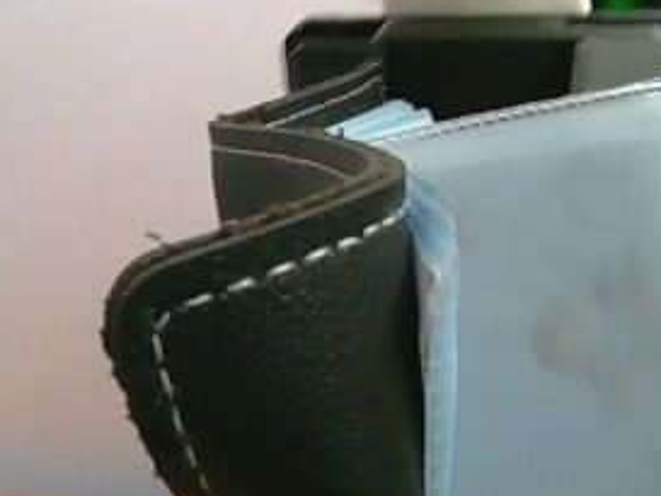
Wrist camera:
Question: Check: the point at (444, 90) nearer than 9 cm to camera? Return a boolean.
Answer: false

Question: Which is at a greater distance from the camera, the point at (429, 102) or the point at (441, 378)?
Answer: the point at (429, 102)

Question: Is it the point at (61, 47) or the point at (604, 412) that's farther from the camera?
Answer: the point at (61, 47)

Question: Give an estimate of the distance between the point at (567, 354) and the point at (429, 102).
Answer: about 10.0 cm

